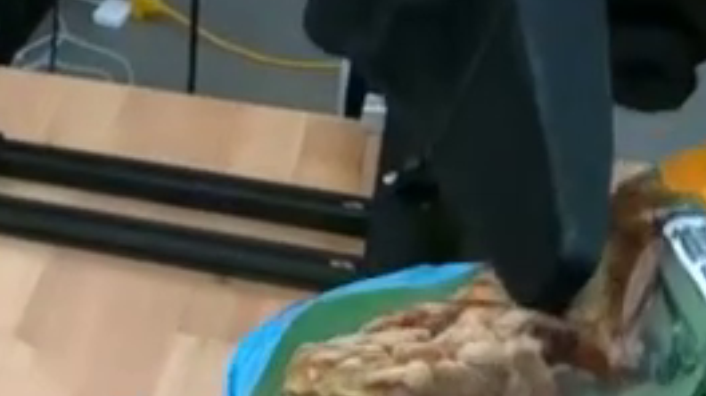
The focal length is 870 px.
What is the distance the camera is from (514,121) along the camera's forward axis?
0.388ft

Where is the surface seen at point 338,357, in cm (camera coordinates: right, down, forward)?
(-0.2, 1.9, 10.3)

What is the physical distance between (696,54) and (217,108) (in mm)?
528

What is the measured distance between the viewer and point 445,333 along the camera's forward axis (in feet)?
0.358

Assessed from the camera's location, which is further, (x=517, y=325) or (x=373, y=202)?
(x=373, y=202)

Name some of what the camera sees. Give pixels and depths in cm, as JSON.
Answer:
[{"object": "green-and-orange wrapped bar", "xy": [554, 375], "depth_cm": 10.7}]

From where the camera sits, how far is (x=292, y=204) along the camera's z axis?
0.595 metres

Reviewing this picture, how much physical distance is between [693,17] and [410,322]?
0.318 feet

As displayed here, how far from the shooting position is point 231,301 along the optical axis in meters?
0.544

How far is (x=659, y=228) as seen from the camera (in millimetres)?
119

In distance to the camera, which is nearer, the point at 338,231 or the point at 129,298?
the point at 129,298

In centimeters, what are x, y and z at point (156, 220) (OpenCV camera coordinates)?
(-13.2, 1.4, 57.4)

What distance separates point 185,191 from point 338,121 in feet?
0.498

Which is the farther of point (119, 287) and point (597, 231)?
point (119, 287)

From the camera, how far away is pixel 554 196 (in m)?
0.109

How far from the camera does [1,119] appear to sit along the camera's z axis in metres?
0.637

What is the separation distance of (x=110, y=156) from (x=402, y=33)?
0.487 meters

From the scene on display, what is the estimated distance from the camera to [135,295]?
534 mm
